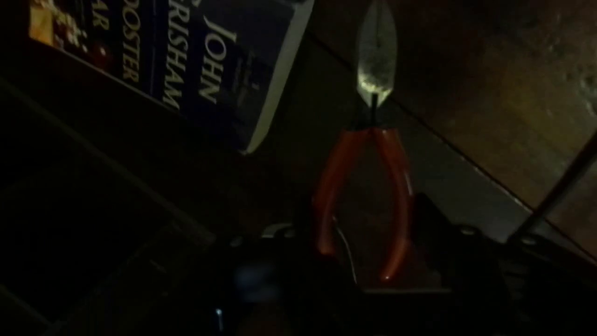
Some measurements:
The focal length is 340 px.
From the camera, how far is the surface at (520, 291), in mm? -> Around 117 millimetres.
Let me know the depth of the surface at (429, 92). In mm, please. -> Around 204 millimetres.
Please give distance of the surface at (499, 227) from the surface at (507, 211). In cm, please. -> Around 1.4 centimetres.
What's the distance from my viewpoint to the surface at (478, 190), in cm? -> Around 22.6 centimetres.
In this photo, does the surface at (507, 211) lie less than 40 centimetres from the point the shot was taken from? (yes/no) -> Yes.
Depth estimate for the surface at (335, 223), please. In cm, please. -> Around 28.3 centimetres.
